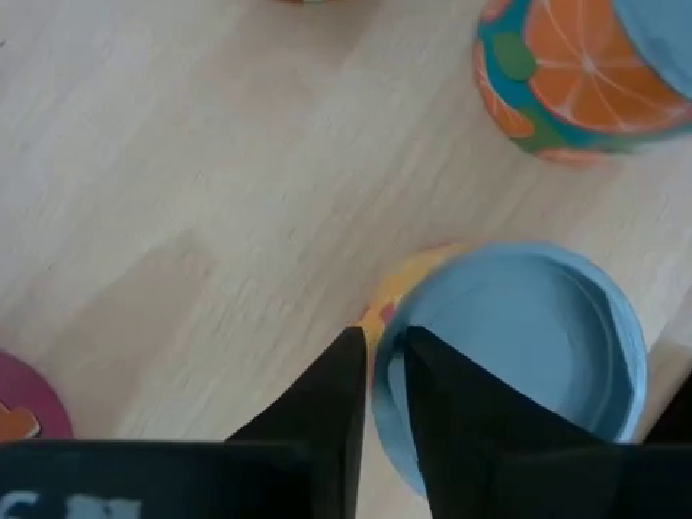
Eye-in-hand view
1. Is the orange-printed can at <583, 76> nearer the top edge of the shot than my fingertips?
Yes.
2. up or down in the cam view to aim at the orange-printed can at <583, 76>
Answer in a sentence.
In the wrist camera frame, the gripper points at the orange-printed can at <583, 76> by going up.
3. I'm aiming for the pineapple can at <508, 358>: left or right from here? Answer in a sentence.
With respect to the fingers, the pineapple can at <508, 358> is located on the right.
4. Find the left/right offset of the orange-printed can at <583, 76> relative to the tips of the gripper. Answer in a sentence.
Measured left/right from the fingertips, the orange-printed can at <583, 76> sits 4.0cm to the right.
